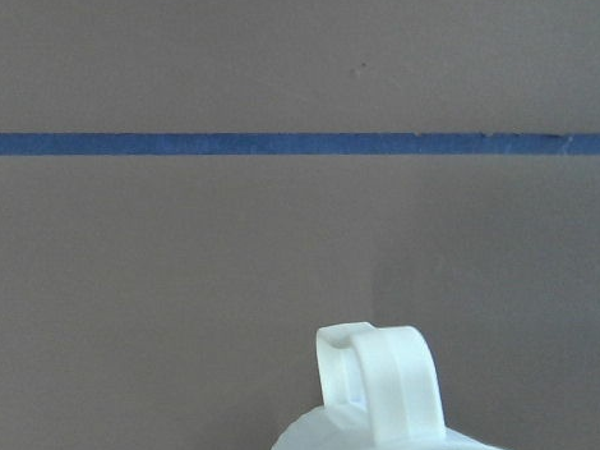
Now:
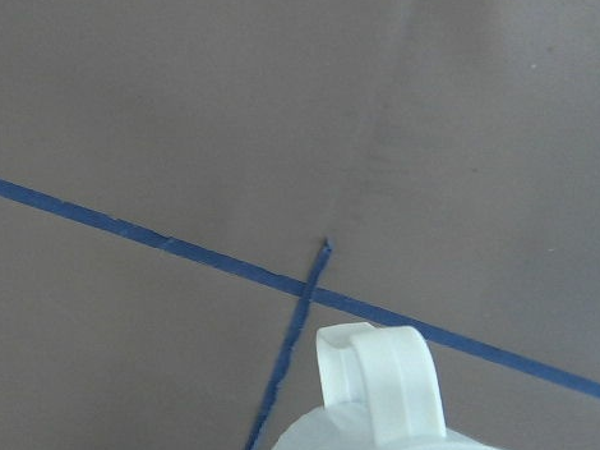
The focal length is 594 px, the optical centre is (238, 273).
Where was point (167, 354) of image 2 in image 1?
[569, 289]
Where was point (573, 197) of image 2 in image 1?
out of view
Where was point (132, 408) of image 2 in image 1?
[547, 374]
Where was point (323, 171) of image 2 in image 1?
out of view
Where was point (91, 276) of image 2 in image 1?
[441, 216]
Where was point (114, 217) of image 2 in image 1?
[445, 133]
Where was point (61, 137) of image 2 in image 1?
[350, 52]
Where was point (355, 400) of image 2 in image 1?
moved
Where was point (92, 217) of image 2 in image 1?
[419, 141]
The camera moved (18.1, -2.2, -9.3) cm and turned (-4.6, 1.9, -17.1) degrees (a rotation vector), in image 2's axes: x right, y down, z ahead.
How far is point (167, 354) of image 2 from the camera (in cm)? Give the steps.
Match in image 1: (569, 289)
Lens distortion: small
With the camera's turn undone = (569, 289) rotated by (4.6, -1.9, 17.1) degrees = (530, 334)
Disparity in x = 530 - 167 = 363 px
Pixels from centre = 530 - 238 = 292 px
Depth = (focal length * move right - pixels from centre * move ahead) / disparity = (594 * 18.1 - 292 * (-9.3)) / 363 = (10751.4 - (-2715.6)) / 363 = 13467 / 363 = 37.1 cm
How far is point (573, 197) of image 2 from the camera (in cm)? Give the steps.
Match in image 1: out of view, so can't triangulate
Depth: about 38.6 cm
